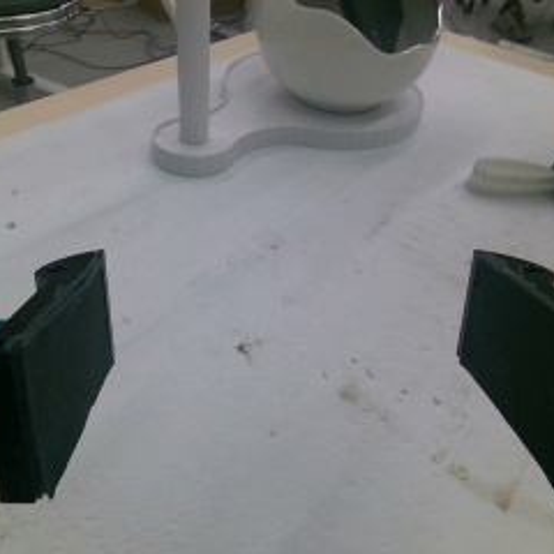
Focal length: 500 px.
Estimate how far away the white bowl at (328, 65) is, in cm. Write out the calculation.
True size ≈ 11.7 cm
Edges: (264, 56), (430, 56)
Apparent size = 430 - 264 = 166 px
Depth = focal length × true size / apparent size = 500 × 11.7 / 166 = 35.2 cm
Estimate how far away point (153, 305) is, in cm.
24.6
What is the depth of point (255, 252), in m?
0.281
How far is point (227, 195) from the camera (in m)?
0.321
